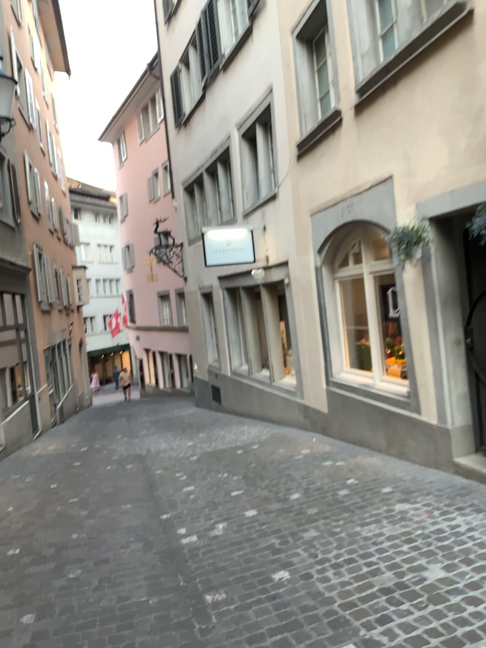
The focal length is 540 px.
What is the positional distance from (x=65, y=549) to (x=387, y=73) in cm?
458

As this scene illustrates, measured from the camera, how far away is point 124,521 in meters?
4.50

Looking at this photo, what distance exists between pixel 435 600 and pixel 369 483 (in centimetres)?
191

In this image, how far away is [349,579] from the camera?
9.87 feet

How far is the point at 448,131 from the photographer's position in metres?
4.08

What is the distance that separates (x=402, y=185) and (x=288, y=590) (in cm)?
332

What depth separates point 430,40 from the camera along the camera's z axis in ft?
13.6

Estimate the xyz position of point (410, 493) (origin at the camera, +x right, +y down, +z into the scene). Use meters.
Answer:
(1.28, 1.32, 4.18)

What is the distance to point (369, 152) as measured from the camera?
194 inches

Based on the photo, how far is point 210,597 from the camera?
3.08 m

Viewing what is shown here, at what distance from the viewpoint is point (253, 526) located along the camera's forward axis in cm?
407

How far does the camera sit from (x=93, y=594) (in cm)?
327

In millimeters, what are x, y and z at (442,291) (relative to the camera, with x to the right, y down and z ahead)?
(1660, -259, 4543)

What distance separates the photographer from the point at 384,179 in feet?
15.9

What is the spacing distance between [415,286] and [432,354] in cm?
60

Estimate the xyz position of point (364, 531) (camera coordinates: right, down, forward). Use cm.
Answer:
(80, 139, 361)
